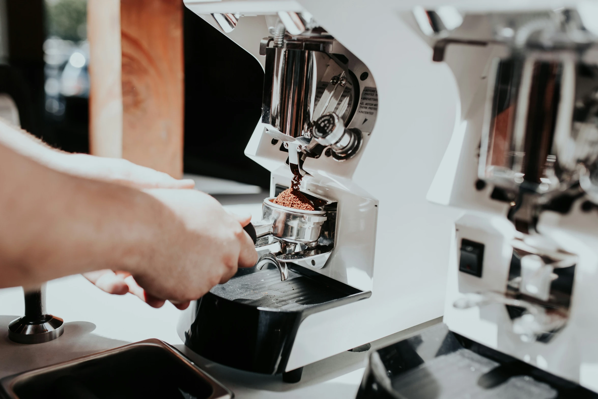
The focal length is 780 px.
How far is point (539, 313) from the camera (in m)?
0.668
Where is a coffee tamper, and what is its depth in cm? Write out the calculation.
Pixel: (35, 320)
Edge pixels: (32, 343), (40, 285)
Size in pixels = sqrt((40 - 32)^2 + (343 - 285)^2) = 59 px
Actual size ≈ 6.3 cm
Depth = focal length * actual size / size in pixels = 780 * 6.3 / 59 = 83.3 cm
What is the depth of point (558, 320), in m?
0.664
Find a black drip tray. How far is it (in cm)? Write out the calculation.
Pixel: (262, 316)
Edge pixels: (186, 344), (368, 290)
Size in pixels = sqrt((368 - 186)^2 + (344 - 290)^2) = 190 px
Actual size ≈ 18.8 cm
Depth = focal length * actual size / size in pixels = 780 * 18.8 / 190 = 77.2 cm
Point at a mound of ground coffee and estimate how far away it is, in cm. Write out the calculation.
Pixel: (294, 200)
Edge pixels: (276, 197), (313, 205)
Size in pixels = sqrt((313 - 276)^2 + (205 - 197)^2) = 38 px
Actual size ≈ 4.0 cm
Depth = focal length * actual size / size in pixels = 780 * 4.0 / 38 = 82.1 cm
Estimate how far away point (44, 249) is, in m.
0.607
